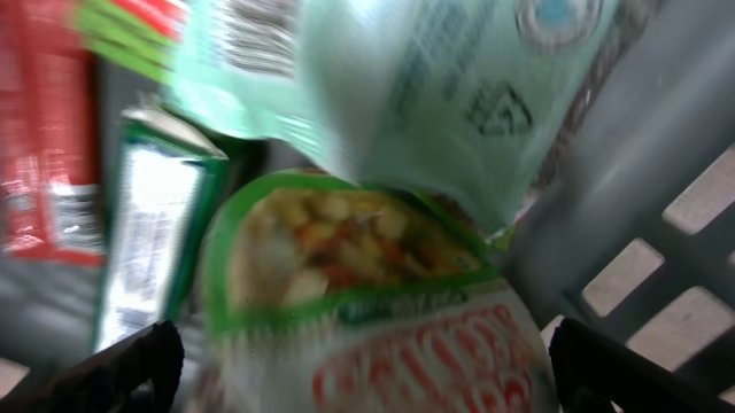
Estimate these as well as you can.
[request] Determine whether the green packet near (x=172, y=171) is within 100 mm of the end-effector fingertips. (Y/N)
[reply] Y.
